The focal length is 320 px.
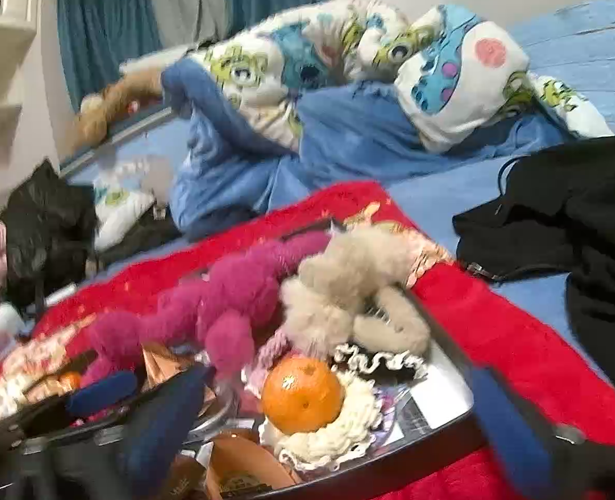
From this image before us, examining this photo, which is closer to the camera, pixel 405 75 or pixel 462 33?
pixel 462 33

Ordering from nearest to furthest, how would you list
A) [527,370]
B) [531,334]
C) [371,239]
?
[527,370] → [531,334] → [371,239]

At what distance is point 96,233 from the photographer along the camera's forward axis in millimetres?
1068

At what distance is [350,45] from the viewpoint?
89.4cm

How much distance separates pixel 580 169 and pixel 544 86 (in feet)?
1.805

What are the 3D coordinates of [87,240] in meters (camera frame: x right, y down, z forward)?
(-0.866, -0.055, 1.039)

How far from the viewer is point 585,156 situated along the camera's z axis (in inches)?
9.50

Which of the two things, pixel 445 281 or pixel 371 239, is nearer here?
pixel 371 239

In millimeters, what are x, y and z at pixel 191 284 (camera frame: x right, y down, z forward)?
(-91, 25, 238)

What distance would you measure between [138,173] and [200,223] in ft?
2.416

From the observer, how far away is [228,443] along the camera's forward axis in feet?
0.378

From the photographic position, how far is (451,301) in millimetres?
214

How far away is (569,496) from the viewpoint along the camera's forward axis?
1.38 inches

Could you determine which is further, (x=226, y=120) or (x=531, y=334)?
(x=226, y=120)

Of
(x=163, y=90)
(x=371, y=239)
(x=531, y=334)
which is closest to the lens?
(x=531, y=334)

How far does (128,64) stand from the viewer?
1463 mm

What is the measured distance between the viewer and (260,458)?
11.2cm

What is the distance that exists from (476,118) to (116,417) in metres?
0.778

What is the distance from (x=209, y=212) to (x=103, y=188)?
846mm

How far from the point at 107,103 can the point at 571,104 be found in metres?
1.652

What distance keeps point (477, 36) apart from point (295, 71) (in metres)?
0.510

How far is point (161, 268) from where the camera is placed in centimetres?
62.5

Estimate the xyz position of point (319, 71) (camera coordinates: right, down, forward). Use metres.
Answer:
(0.027, -0.568, 0.904)
